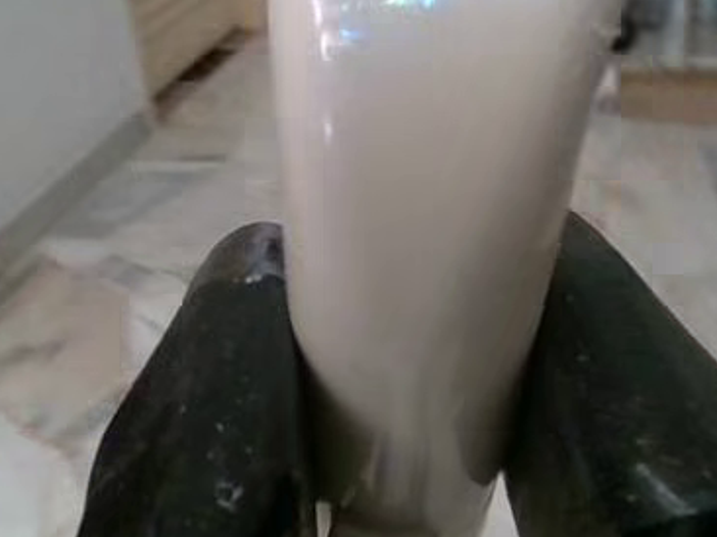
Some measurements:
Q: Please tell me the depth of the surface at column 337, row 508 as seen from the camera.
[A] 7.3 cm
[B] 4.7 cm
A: [A] 7.3 cm
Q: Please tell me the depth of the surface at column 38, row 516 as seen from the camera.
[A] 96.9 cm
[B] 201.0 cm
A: [A] 96.9 cm
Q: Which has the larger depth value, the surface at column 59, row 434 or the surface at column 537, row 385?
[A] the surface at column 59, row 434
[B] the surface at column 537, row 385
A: [A] the surface at column 59, row 434
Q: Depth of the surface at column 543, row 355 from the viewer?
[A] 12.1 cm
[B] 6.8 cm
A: [B] 6.8 cm
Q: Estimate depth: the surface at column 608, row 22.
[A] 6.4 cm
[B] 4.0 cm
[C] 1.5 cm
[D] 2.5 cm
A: [A] 6.4 cm
